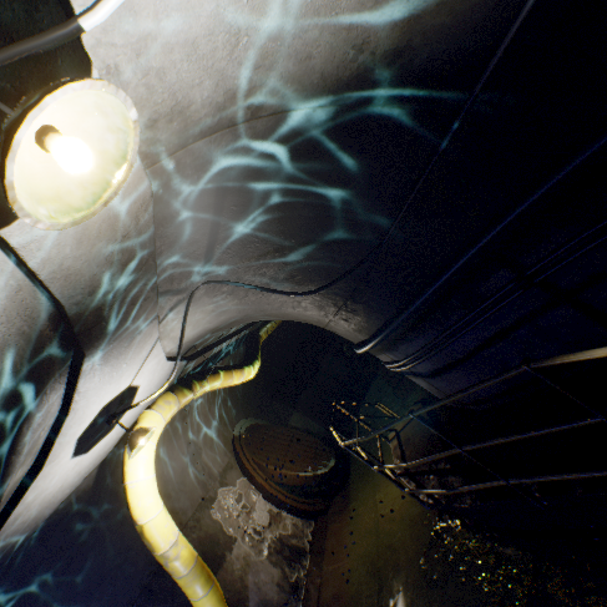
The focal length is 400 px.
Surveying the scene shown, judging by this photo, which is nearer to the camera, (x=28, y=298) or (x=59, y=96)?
(x=59, y=96)

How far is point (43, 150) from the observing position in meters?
1.17

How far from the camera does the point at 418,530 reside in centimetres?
698

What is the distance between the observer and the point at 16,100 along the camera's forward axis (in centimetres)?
138

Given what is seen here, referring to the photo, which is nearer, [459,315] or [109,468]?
[459,315]

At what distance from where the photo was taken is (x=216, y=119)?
2.50 meters

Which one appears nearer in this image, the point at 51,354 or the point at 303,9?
the point at 303,9

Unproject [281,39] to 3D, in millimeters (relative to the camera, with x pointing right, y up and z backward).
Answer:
(-127, 1446, -2149)

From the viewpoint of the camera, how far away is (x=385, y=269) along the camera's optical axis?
4369mm

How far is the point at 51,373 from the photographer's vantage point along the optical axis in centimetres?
290

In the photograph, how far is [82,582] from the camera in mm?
5609

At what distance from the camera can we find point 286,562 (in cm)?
798

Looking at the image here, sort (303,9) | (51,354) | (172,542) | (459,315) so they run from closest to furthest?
(303,9) → (51,354) → (459,315) → (172,542)

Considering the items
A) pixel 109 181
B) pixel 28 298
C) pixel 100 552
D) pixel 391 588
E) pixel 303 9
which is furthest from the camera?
pixel 391 588

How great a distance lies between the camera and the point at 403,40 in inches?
90.8

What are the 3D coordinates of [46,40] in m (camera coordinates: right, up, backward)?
(-0.78, 0.80, -1.15)

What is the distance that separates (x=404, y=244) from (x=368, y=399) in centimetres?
1213

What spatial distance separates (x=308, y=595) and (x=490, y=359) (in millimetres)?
5912

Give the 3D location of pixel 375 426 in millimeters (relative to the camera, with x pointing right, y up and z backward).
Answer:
(2242, -3890, -12892)

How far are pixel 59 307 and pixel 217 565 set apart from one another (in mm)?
6377

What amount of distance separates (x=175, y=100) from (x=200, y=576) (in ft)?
19.8

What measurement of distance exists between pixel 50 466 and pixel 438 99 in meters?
4.72

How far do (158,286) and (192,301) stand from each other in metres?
0.74
